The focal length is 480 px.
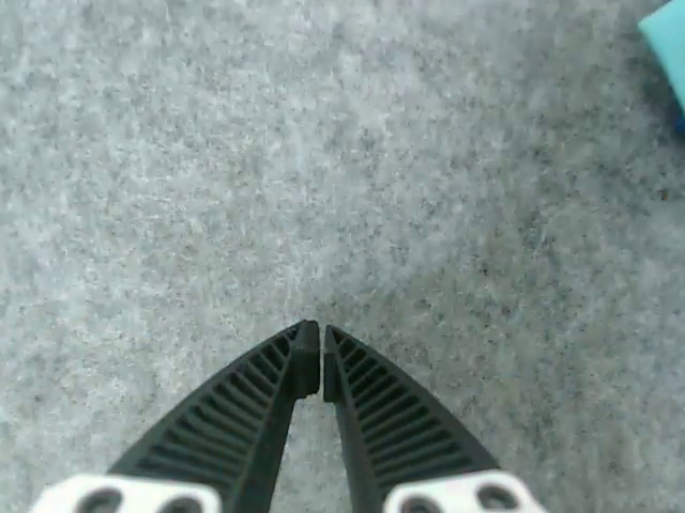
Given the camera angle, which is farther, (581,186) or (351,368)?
(581,186)

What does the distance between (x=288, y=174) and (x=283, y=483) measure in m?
0.09

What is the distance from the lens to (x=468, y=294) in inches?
5.39

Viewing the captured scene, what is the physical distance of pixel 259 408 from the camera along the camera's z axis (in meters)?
0.10

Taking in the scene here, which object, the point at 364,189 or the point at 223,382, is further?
the point at 364,189

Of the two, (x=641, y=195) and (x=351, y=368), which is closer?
(x=351, y=368)

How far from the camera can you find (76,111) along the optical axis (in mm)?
145

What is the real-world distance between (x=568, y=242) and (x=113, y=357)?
13.3 cm

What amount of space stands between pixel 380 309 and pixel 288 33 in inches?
3.42

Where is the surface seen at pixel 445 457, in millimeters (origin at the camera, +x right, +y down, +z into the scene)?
(16, 35, 85)

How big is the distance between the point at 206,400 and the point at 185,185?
0.07 m

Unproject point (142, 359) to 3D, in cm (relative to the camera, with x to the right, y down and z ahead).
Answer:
(-5.9, 2.9, 13.7)

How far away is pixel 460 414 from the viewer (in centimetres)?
13.4

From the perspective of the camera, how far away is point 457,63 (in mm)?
144

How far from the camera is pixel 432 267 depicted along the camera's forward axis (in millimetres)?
138

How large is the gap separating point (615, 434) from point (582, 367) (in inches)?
0.78

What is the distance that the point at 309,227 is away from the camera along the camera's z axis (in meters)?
0.14

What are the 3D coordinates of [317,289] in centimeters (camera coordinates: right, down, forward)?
(-1.0, 0.9, 13.8)

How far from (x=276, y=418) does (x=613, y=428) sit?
0.307ft

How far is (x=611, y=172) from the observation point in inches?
5.49

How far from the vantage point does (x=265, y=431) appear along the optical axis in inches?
3.65
